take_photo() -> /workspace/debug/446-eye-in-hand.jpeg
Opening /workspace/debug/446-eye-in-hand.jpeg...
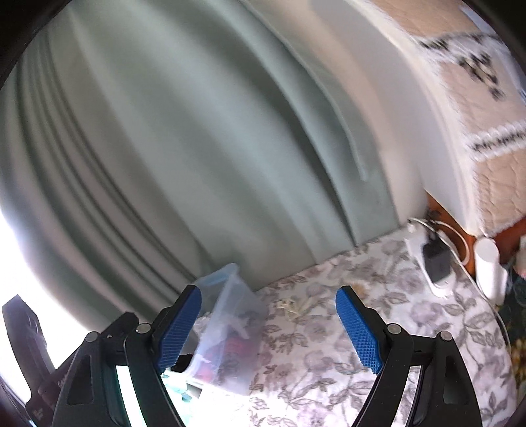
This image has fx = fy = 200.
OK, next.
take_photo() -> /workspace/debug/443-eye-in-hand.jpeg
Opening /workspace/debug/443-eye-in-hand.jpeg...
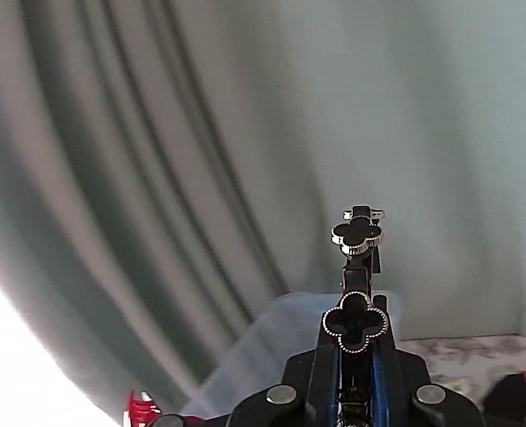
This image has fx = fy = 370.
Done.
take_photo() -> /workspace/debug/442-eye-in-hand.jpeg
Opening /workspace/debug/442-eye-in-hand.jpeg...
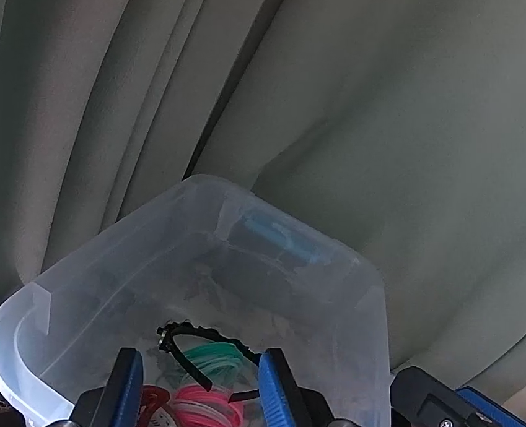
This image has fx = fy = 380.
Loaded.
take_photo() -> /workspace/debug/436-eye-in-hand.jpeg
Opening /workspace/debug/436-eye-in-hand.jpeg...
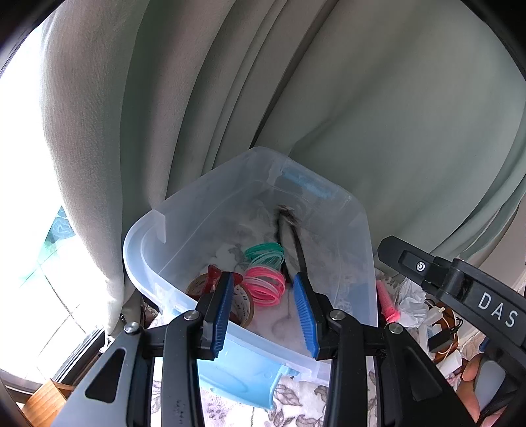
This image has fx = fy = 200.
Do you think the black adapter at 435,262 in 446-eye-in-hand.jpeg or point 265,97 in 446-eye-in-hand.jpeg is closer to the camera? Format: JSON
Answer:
{"estimate": "black adapter at 435,262 in 446-eye-in-hand.jpeg"}
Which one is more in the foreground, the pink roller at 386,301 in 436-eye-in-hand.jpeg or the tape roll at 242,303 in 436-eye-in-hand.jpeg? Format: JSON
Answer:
{"estimate": "tape roll"}
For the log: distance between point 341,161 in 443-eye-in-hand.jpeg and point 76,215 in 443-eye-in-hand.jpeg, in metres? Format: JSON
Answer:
{"estimate_m": 0.317}
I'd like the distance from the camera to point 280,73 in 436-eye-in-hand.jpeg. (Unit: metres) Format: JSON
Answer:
{"estimate_m": 0.249}
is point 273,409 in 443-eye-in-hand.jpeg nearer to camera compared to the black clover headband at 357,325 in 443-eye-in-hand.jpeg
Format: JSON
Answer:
{"estimate": true}
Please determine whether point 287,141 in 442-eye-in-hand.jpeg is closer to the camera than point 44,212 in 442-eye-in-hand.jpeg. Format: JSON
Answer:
{"estimate": false}
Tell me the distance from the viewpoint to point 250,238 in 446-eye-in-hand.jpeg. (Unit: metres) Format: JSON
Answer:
{"estimate_m": 0.501}
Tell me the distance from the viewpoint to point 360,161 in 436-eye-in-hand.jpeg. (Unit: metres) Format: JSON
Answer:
{"estimate_m": 0.335}
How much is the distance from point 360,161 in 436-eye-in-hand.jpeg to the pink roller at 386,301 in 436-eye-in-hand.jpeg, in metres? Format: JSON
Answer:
{"estimate_m": 0.304}
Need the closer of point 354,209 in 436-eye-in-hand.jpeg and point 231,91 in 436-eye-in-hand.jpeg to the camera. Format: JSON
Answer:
{"estimate": "point 231,91 in 436-eye-in-hand.jpeg"}
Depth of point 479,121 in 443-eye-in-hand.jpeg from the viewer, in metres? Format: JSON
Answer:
{"estimate_m": 0.324}
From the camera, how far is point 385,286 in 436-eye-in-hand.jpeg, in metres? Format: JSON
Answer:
{"estimate_m": 0.425}
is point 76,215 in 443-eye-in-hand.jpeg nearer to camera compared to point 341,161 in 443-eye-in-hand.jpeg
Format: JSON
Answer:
{"estimate": true}
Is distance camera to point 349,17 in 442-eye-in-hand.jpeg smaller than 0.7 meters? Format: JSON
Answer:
{"estimate": true}
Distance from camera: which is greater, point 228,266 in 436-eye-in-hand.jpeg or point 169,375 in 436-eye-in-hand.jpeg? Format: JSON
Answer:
{"estimate": "point 228,266 in 436-eye-in-hand.jpeg"}
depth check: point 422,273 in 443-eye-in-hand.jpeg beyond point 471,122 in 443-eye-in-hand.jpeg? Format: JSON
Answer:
{"estimate": true}
